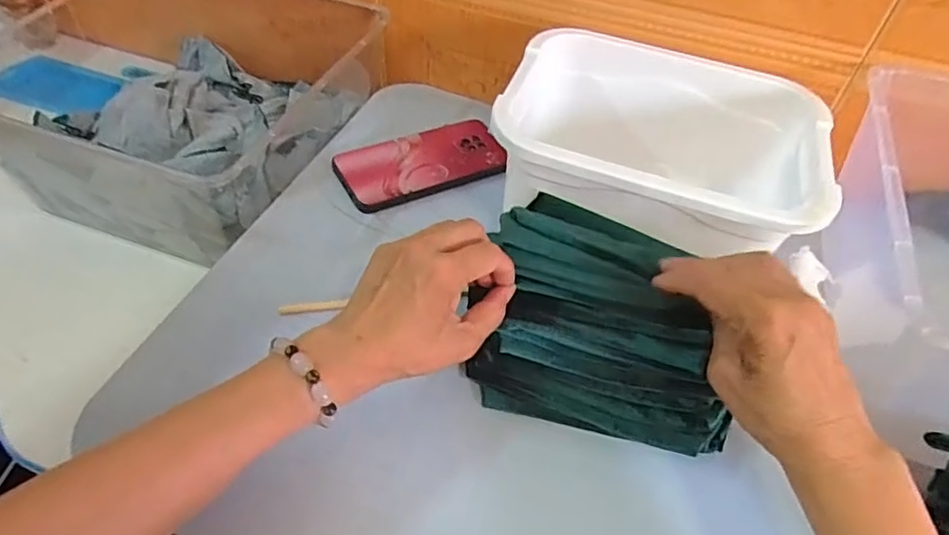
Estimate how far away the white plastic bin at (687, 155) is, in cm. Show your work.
Edge pixels: (492, 106), (840, 191)
True size parallel to the image plane ≈ 30.7 cm
Apparent size = √((840 - 492)² + (191 - 106)²) = 358 px
Focal length ≈ 590 px
Depth = focal length × true size / apparent size = 590 × 30.7 / 358 = 50.6 cm
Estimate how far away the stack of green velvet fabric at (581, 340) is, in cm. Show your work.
Edge pixels: (463, 364), (728, 428)
True size parallel to the image plane ≈ 19.0 cm
Apparent size = √((728 - 463)² + (428 - 364)²) = 273 px
Depth = focal length × true size / apparent size = 590 × 19.0 / 273 = 41.1 cm
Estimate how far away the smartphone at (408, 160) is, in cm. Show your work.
Edge pixels: (343, 187), (495, 140)
True size parallel to the image plane ≈ 15.3 cm
Apparent size = √((495 - 343)² + (187 - 140)²) = 159 px
Depth = focal length × true size / apparent size = 590 × 15.3 / 159 = 56.8 cm
